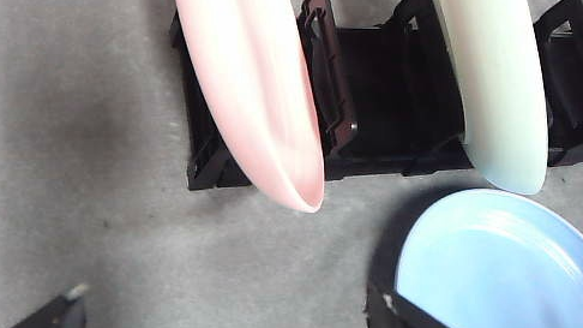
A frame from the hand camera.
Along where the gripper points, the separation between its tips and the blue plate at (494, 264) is 238 millimetres.
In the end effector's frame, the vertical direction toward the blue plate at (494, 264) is down.
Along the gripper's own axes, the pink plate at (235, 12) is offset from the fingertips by 2 millimetres to the right, 53 millimetres up and 132 millimetres forward.
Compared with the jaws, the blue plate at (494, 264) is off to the right.
